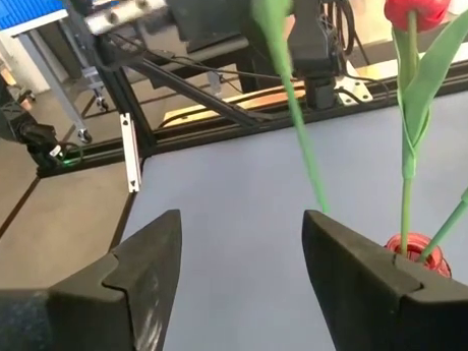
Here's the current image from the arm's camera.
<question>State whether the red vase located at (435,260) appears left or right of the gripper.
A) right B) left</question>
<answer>A</answer>
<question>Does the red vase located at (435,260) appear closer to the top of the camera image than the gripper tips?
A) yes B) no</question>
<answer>B</answer>
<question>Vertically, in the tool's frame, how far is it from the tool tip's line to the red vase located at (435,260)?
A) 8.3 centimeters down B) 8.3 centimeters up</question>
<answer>A</answer>
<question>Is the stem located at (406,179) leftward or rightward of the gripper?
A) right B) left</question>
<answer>A</answer>
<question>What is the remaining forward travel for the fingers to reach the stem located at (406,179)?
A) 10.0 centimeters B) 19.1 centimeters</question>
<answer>A</answer>
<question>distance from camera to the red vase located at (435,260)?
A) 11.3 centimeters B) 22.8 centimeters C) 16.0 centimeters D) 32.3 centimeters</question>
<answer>B</answer>
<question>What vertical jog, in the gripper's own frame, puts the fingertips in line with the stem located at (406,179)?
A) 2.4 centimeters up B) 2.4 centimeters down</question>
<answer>B</answer>
